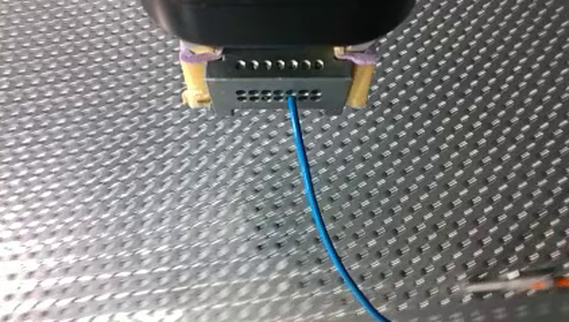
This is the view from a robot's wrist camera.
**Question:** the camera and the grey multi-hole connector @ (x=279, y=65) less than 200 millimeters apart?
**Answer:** yes

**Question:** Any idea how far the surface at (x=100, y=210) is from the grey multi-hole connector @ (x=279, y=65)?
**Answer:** 383 millimeters

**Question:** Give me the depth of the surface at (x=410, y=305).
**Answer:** 378 millimeters

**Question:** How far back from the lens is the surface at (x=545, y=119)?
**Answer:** 417 millimeters

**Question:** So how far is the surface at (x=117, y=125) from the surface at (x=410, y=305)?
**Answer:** 358 millimeters

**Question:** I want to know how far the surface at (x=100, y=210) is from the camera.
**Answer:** 430 millimeters

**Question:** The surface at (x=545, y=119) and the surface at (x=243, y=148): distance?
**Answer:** 314 millimeters

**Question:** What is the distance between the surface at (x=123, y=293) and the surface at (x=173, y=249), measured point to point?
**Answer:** 61 millimeters

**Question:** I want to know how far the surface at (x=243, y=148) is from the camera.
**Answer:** 439 millimeters

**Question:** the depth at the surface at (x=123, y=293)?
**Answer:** 402 millimeters

